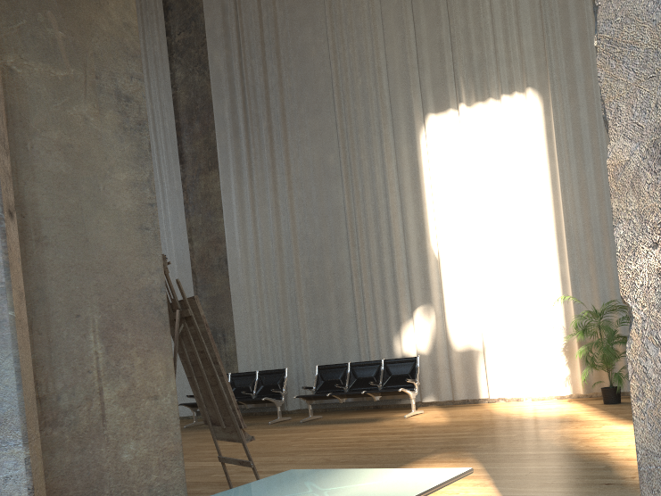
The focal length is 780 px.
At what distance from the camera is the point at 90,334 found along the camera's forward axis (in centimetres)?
450

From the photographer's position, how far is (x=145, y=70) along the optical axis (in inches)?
609

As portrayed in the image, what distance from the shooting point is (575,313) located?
10.7 metres

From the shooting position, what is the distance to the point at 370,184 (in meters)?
12.7

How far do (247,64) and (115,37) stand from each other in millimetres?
9274

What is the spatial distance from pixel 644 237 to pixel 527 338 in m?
9.53

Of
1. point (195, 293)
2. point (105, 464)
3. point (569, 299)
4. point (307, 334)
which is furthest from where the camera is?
point (195, 293)

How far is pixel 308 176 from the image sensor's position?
526 inches

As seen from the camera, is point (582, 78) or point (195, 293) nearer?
point (582, 78)

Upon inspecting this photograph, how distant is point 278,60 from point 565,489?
10270mm

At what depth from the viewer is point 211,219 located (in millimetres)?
14700

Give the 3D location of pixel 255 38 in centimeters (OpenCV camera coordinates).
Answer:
(-126, -353, 1404)

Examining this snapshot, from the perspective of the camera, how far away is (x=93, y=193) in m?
4.70

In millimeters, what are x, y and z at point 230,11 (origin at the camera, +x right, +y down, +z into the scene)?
(-1716, -4073, 14392)

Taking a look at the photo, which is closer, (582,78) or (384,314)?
(582,78)

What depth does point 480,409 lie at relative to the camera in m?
10.8

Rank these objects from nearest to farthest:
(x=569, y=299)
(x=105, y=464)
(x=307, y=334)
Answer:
(x=105, y=464) → (x=569, y=299) → (x=307, y=334)

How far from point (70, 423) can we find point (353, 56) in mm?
9712

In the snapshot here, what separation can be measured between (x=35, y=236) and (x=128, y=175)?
0.82 metres

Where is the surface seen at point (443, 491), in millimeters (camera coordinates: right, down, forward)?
(796, 1712, 5332)

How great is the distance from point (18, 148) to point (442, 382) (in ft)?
28.1

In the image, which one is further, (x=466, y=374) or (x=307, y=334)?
(x=307, y=334)

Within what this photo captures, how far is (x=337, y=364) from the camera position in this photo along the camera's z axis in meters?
12.0
